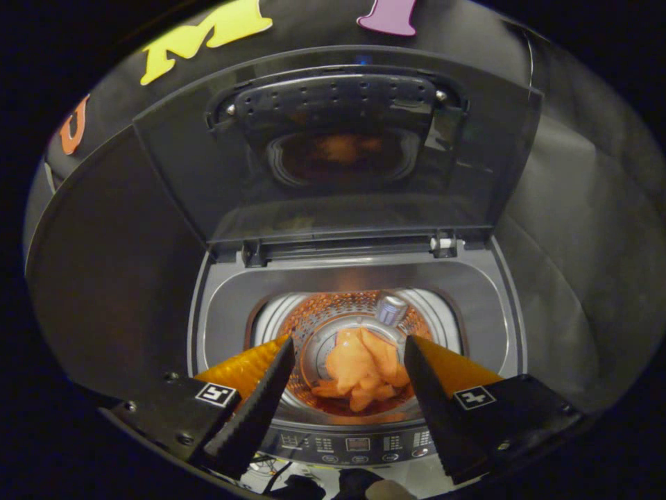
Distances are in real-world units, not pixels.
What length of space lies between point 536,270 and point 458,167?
52.9 centimetres

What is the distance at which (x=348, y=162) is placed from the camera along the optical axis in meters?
0.174

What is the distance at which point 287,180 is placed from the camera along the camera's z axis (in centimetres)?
19.1

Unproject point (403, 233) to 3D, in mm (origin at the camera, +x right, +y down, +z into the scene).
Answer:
(77, -21, 238)

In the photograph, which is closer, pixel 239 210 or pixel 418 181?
pixel 418 181

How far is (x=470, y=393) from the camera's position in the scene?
2.22 inches

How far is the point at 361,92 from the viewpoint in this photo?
11.6cm

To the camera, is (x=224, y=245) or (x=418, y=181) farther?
(x=224, y=245)

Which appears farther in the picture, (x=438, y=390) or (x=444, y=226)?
(x=444, y=226)

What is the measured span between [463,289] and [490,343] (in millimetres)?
88

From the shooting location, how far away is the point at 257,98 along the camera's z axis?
0.118 m

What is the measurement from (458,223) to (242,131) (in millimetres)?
242

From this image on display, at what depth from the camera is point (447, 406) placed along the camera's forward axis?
0.057 metres

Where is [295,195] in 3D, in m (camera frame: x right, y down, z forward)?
(-0.036, -0.059, 0.206)

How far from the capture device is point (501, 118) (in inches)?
4.41

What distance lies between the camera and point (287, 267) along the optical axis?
0.258 m

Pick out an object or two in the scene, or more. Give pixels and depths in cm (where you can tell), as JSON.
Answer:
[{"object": "small grey cap-like fitting", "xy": [390, 310]}, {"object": "top-loading washing machine", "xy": [218, 312], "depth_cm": 24.3}, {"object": "dark translucent lid", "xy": [336, 146], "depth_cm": 16.0}, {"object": "steel drum", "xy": [323, 323]}, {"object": "orange garment", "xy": [361, 367]}]

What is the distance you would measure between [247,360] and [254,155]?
0.569ft
